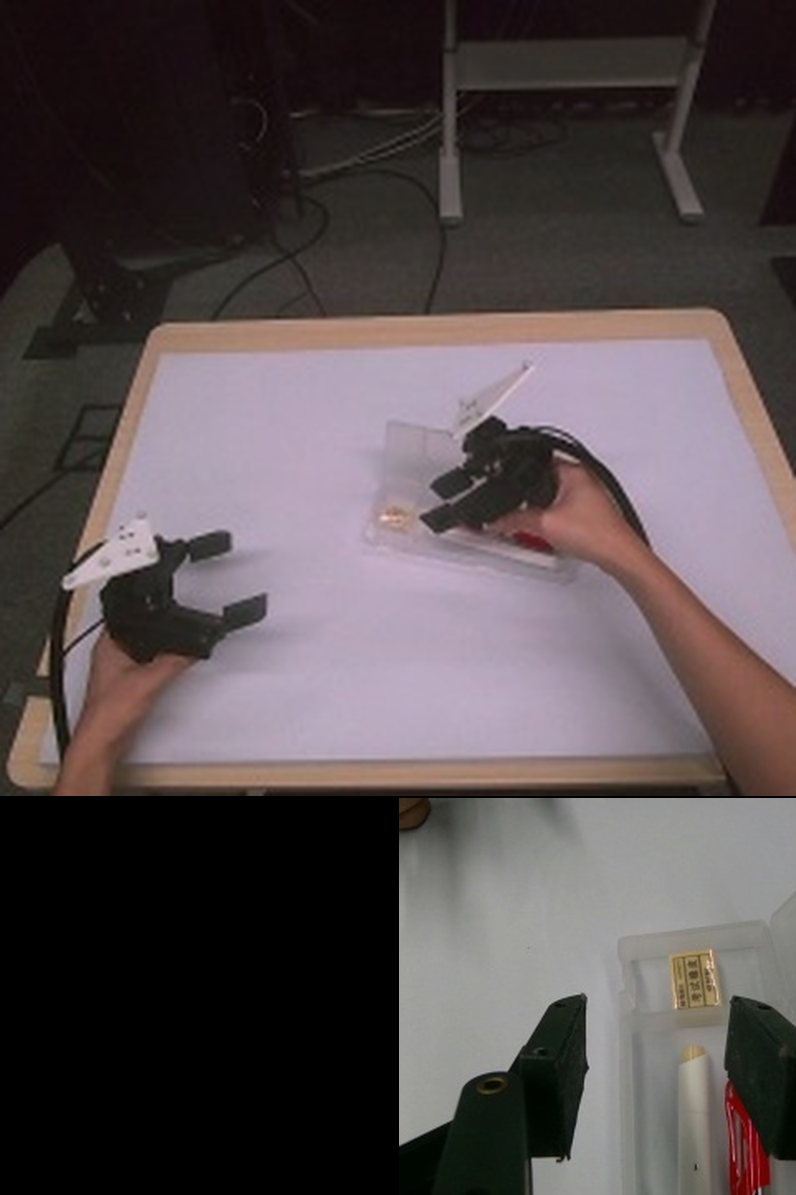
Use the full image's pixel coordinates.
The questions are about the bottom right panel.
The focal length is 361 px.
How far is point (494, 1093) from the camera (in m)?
0.066
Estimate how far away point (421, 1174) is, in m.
0.062
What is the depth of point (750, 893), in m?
0.202
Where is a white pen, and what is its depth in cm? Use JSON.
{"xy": [694, 1121], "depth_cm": 14.3}
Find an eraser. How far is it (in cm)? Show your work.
Pixel: (694, 978)
Edge pixels: (672, 982), (715, 978)
Size in pixels = sqrt((715 - 672)^2 + (982 - 978)^2) = 43 px
Actual size: about 2.0 cm
Depth = focal length * actual size / size in pixels = 361 * 2.0 / 43 = 16.8 cm
